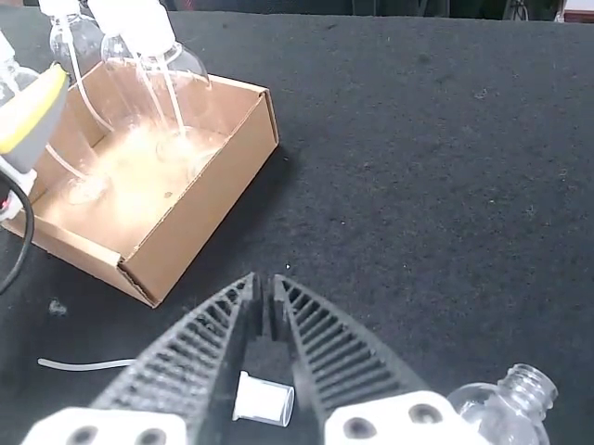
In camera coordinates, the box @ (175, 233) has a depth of twenty-three centimetres.
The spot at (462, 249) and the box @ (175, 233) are sixteen centimetres apart.
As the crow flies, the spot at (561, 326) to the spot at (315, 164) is seventeen centimetres.
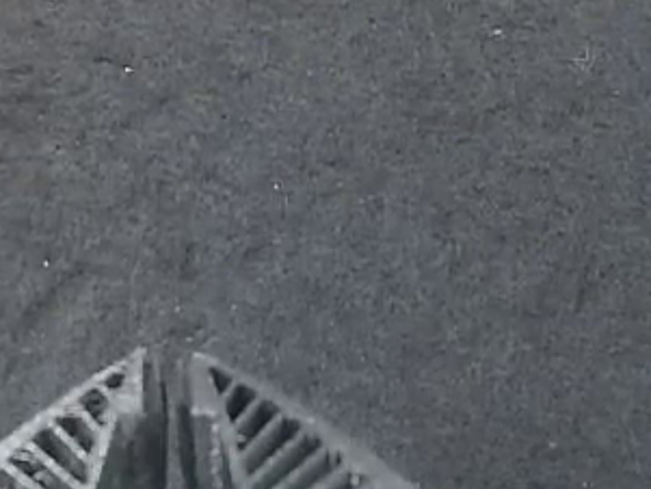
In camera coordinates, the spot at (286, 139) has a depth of twenty-seven centimetres.
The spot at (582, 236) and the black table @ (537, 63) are six centimetres apart.
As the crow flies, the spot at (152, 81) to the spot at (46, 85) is three centimetres.
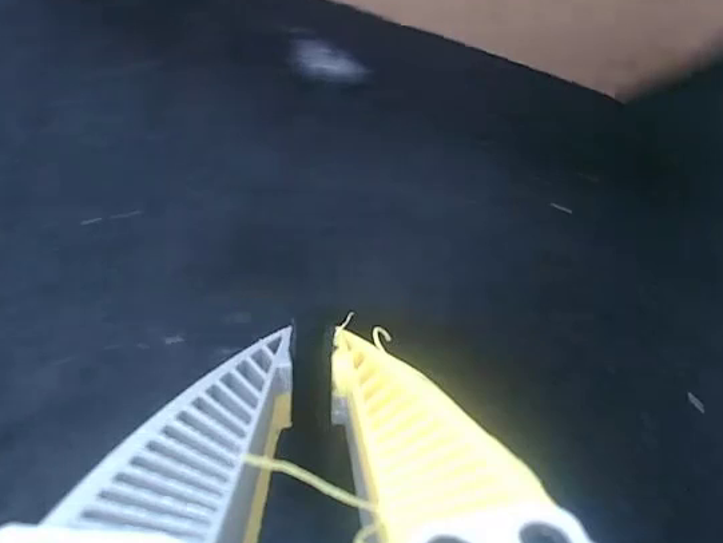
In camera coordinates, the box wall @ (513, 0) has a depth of thirteen centimetres.
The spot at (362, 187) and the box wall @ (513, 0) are five centimetres apart.
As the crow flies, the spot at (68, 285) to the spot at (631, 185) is thirteen centimetres.
